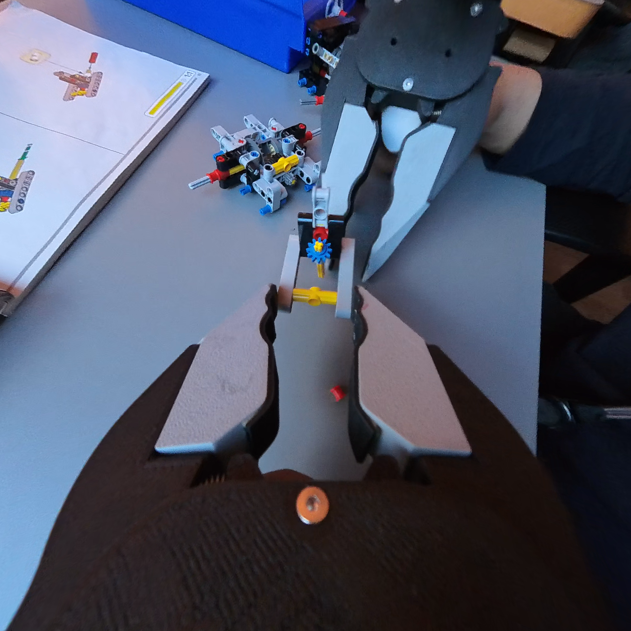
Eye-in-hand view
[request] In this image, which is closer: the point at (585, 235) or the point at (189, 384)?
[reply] the point at (189, 384)
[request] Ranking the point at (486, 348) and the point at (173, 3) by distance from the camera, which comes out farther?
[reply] the point at (173, 3)
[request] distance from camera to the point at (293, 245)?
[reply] about 15.9 centimetres
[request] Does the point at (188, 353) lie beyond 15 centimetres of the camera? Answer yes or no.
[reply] no
